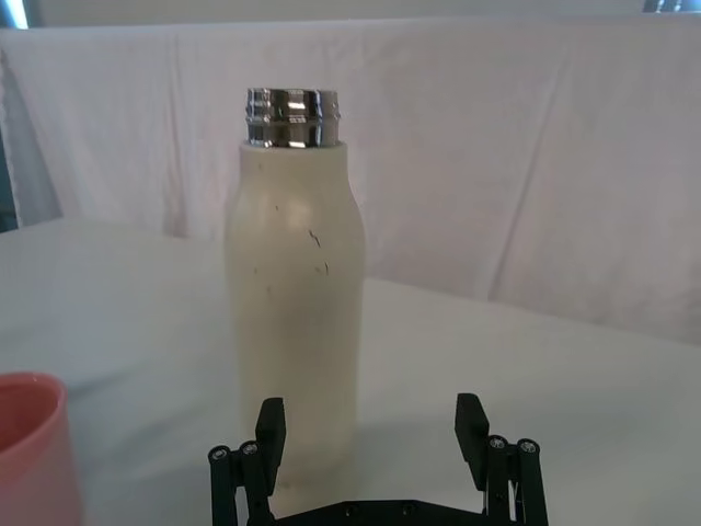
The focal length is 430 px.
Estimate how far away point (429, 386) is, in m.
0.359
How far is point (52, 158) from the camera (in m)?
0.818
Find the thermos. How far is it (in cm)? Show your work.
Location: (292, 285)
Edges: (230, 298), (360, 298)
Apparent span = 360 - 230 = 130 px
Real span: about 6.1 cm
Distance = focal length * real span / apparent span = 430 * 6.1 / 130 = 20.2 cm
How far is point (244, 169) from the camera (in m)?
0.183
